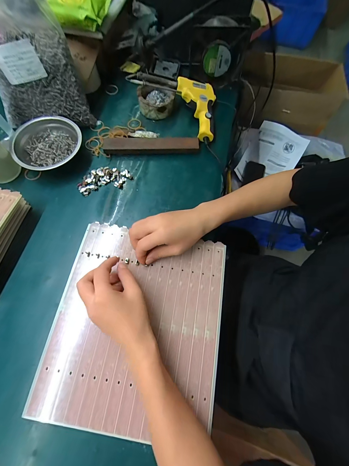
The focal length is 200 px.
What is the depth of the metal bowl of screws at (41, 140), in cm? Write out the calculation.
Opposite edges: (10, 143), (82, 143)
Physical span ≈ 14.3 cm
Span in the image = 82 - 10 = 72 px
Depth = focal length · physical span / span in the image = 200 · 14.3 / 72 = 39.7 cm
